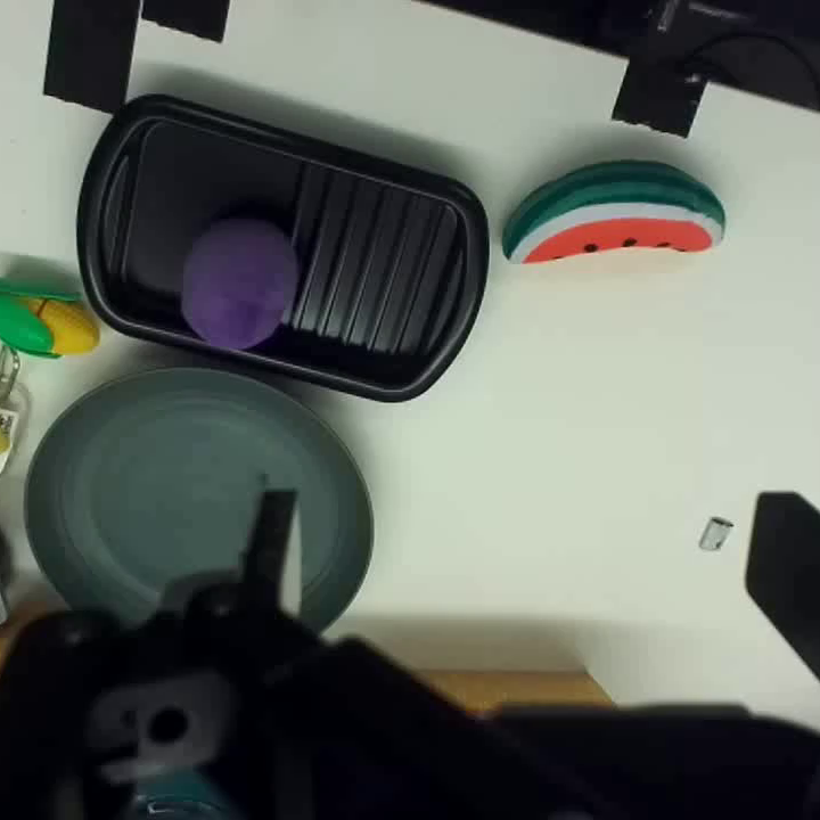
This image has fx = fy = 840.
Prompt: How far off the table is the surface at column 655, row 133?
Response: 0.0 centimetres

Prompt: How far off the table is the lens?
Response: 54.3 centimetres

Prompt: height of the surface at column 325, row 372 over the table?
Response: 2.9 centimetres

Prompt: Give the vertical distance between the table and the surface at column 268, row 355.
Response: 2.8 centimetres

